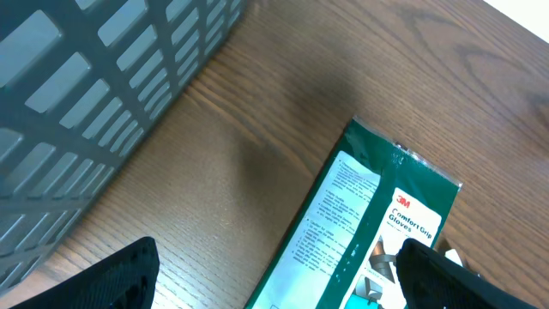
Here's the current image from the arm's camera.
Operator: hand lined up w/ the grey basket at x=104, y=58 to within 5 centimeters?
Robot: no
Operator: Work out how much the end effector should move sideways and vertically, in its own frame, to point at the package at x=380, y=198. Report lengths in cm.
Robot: To line the gripper up with the package at x=380, y=198 in its own frame, it should move 10.6 centimeters to the right and 9.1 centimeters down.
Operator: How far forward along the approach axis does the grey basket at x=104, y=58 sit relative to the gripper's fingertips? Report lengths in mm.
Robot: For the fingertips to be even with the grey basket at x=104, y=58, the arm must advance 54 millimeters.
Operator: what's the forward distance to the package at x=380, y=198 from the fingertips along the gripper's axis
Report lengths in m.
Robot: Along where the gripper points, the separation between its tips and the package at x=380, y=198 is 0.162 meters.
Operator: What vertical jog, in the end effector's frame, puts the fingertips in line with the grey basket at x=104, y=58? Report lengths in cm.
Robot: In the tool frame, the vertical correction needed to align with the grey basket at x=104, y=58 is 5.7 centimeters up.
